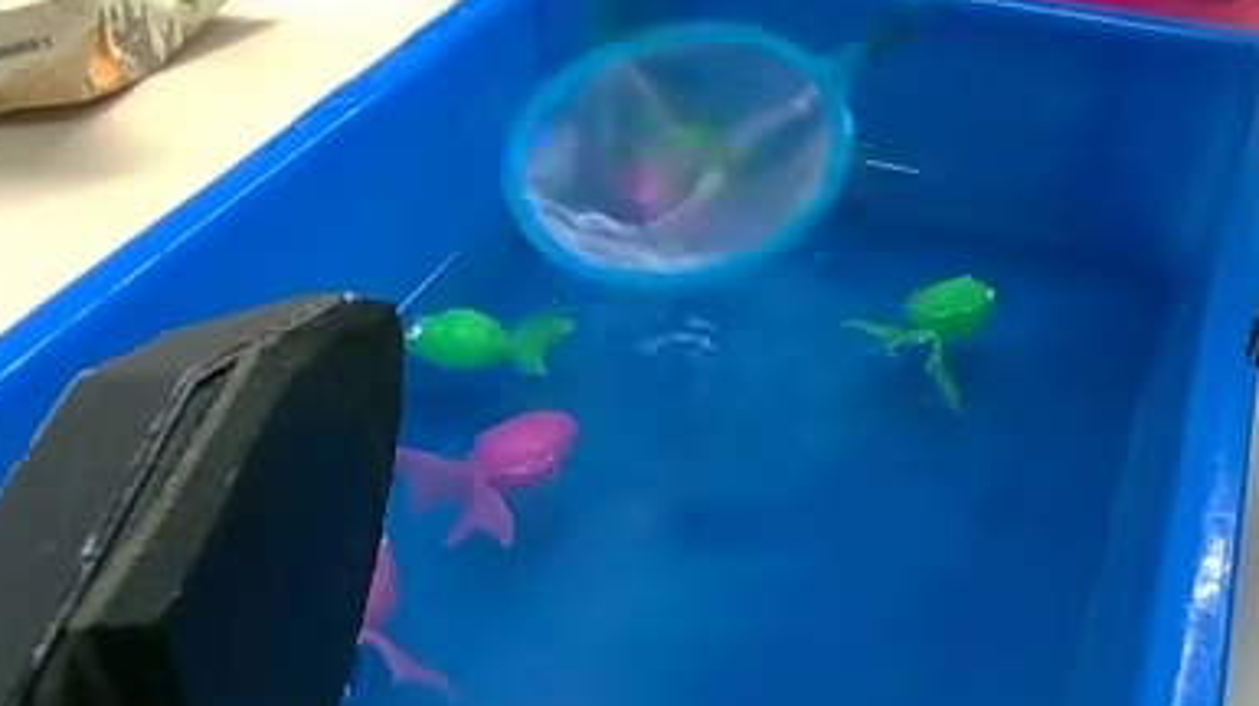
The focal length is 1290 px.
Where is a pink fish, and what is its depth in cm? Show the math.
Pixel: (518, 455)
Opposite edges: (416, 508), (560, 466)
Apparent size = √((560 - 416)² + (508 - 466)²) = 150 px
Real size ≈ 3.1 cm
Depth = focal length · real size / apparent size = 1290 · 3.1 / 150 = 26.7 cm
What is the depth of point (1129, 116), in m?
0.305
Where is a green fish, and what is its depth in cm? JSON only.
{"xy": [953, 308], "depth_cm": 30.6}
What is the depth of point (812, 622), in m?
0.247
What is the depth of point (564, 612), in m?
0.249
